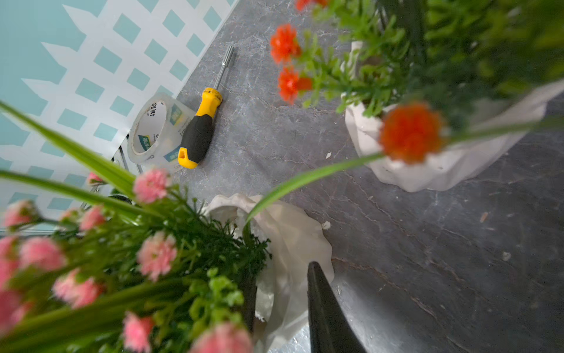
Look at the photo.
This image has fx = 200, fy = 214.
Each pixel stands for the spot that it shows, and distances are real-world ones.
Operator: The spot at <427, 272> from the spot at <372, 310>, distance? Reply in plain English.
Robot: It comes to 4.4 cm.
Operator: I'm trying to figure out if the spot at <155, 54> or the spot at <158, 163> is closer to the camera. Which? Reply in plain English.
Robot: The spot at <158, 163> sits closer.
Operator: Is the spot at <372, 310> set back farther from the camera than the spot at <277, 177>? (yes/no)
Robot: no
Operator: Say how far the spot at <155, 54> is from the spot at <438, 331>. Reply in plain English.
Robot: Looks like 50.8 cm.
